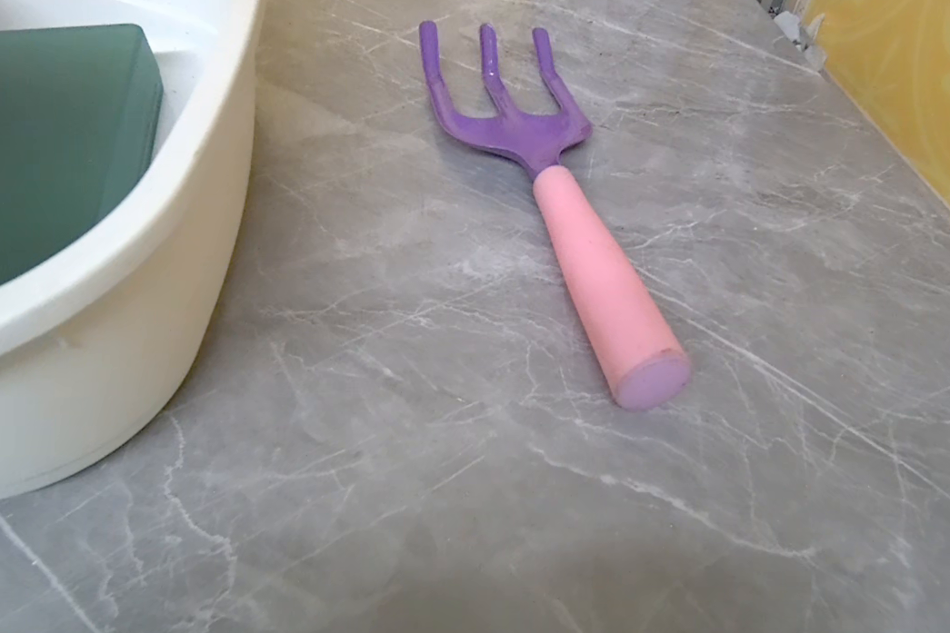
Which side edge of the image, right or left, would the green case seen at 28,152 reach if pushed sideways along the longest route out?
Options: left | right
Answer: right
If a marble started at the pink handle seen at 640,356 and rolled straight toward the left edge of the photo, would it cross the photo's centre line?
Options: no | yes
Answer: yes
